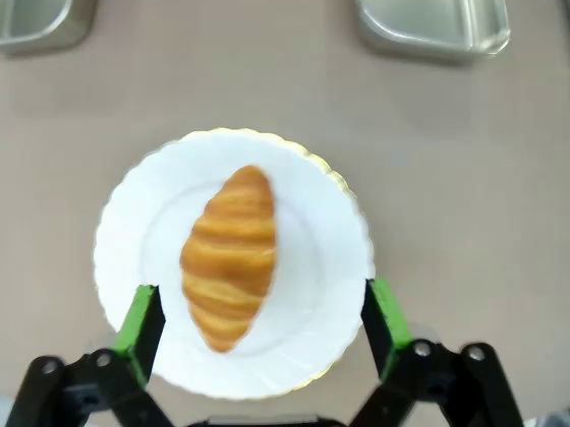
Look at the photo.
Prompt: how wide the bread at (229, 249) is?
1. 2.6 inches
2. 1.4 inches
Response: 1

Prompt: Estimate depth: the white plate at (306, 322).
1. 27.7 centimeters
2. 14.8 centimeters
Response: 1

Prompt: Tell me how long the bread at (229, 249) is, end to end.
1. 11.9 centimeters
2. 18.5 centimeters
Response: 1

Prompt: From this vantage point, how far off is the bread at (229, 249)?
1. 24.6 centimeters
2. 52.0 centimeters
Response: 1

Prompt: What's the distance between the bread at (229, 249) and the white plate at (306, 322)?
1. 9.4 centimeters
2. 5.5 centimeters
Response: 1

